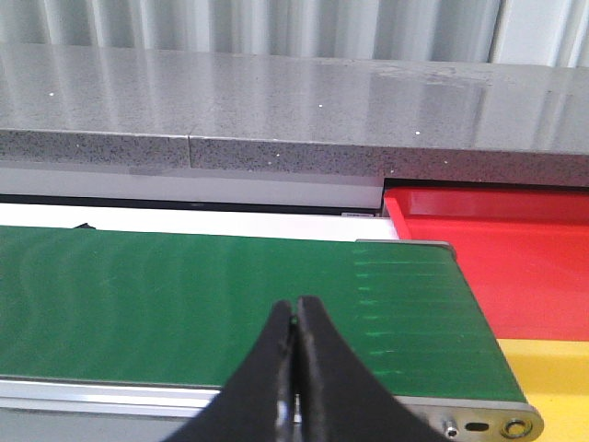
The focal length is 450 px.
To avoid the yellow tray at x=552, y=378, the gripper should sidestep left.
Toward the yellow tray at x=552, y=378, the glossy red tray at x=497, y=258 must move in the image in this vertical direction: down.
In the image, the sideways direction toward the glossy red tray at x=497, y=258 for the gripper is right.
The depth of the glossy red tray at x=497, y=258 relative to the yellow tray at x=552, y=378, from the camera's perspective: farther.
